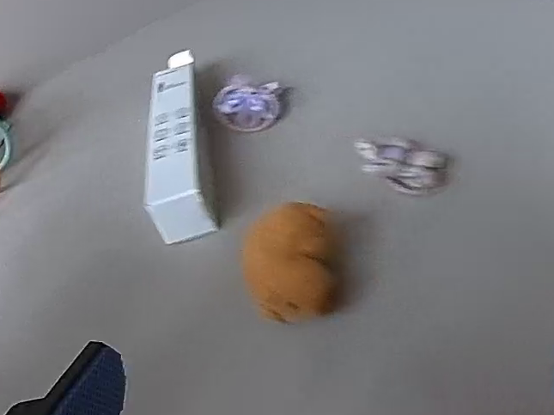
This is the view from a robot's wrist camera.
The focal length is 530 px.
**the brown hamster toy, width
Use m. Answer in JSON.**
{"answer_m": 0.035}

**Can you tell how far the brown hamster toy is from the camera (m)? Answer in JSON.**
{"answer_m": 0.196}

